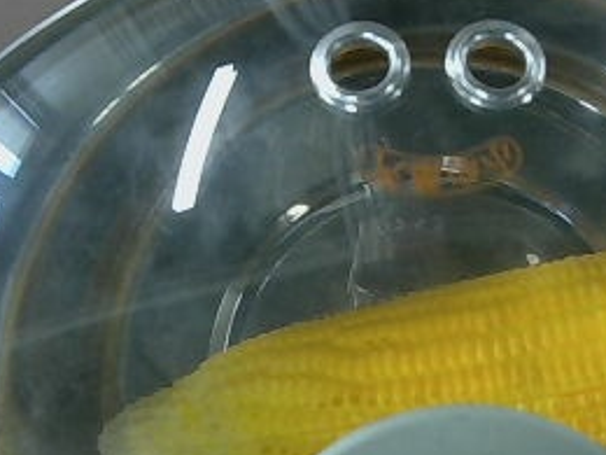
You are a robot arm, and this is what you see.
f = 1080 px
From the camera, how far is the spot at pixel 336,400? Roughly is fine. Looks like 267 millimetres.
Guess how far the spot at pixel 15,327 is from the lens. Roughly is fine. Roughly 238 millimetres.
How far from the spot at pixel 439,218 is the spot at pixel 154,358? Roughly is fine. 79 millimetres or so.
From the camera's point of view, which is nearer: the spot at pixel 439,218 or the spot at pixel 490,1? Going with the spot at pixel 490,1.
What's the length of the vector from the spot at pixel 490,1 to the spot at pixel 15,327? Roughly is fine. They're about 123 millimetres apart.
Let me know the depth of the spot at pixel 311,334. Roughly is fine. It's roughly 272 millimetres from the lens.
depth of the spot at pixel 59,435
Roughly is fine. That's 249 millimetres.
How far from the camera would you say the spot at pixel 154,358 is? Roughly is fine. Roughly 268 millimetres from the viewpoint.
